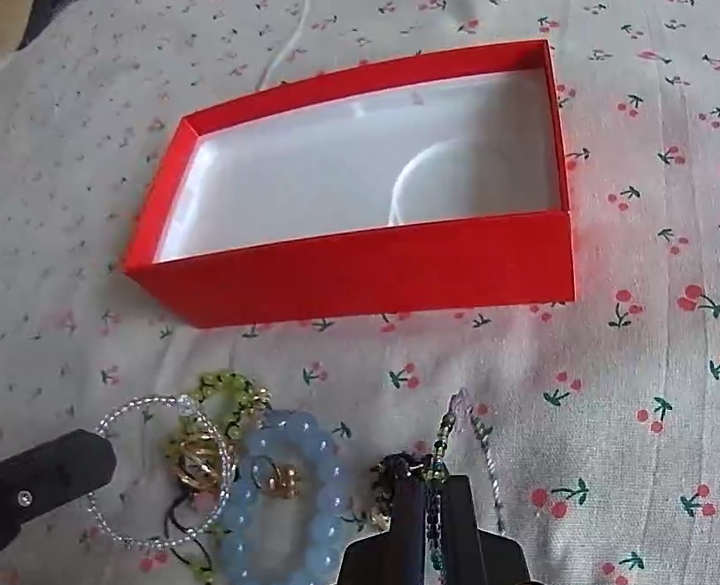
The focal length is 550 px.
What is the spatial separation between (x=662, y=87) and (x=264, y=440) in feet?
0.80

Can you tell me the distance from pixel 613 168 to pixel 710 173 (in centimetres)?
4.5

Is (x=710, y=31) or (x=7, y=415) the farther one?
(x=7, y=415)

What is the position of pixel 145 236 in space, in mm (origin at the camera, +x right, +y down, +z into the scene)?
(-96, -26, 231)

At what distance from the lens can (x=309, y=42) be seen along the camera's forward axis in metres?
0.34

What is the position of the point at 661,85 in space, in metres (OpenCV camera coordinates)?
(0.142, -0.106, 0.224)

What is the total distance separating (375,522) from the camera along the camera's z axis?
18.2 cm

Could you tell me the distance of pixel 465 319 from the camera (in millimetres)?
210

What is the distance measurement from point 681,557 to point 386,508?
0.338 ft

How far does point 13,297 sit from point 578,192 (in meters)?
0.36

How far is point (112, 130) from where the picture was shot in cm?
38.1

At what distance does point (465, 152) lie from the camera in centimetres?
20.9

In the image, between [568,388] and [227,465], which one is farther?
[227,465]

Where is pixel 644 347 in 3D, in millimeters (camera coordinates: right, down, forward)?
(99, 18, 173)

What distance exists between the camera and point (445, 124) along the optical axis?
0.715 ft

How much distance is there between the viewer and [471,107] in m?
0.21

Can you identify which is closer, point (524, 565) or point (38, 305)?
point (524, 565)

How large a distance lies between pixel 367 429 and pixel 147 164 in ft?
0.81

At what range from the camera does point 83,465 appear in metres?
0.16

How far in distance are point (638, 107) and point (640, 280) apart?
0.309 ft

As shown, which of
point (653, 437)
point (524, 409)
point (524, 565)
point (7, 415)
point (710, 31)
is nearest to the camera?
point (524, 565)

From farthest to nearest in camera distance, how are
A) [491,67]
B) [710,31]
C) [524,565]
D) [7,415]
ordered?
[7,415]
[710,31]
[491,67]
[524,565]

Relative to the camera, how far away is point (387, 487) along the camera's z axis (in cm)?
18.5
